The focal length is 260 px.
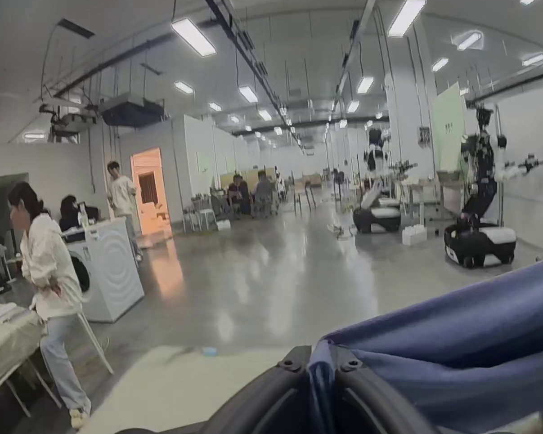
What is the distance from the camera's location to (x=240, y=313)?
6.276ft

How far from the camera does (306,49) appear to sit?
22.210 feet

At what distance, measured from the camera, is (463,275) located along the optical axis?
1.73 m

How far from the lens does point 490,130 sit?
2.39 meters

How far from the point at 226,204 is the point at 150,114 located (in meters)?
3.28

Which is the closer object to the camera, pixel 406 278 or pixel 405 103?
pixel 406 278

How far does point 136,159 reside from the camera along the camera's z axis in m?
7.14

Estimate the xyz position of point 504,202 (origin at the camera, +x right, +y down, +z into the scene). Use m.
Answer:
(2.901, -0.267, 2.299)

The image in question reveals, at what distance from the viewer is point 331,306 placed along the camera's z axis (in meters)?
1.79

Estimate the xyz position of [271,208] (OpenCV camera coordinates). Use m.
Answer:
(-0.017, -0.229, 6.818)

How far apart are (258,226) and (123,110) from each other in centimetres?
448.0

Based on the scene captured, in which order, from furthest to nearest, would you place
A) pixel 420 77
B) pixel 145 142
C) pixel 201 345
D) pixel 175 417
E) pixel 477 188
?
pixel 145 142 → pixel 420 77 → pixel 477 188 → pixel 201 345 → pixel 175 417

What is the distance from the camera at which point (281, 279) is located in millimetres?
2484

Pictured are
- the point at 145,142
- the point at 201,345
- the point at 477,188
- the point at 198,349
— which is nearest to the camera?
the point at 198,349

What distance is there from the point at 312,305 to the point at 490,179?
1.99 metres

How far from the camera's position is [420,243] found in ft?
9.02

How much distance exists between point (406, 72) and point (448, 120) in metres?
2.72

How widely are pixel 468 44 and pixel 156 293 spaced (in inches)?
380.19

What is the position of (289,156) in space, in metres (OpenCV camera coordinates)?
(0.490, -1.815, 7.563)

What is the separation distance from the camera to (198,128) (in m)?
7.26

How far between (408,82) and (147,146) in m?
7.05

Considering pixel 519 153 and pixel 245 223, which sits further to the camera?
pixel 245 223

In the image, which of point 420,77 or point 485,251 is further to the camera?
point 420,77
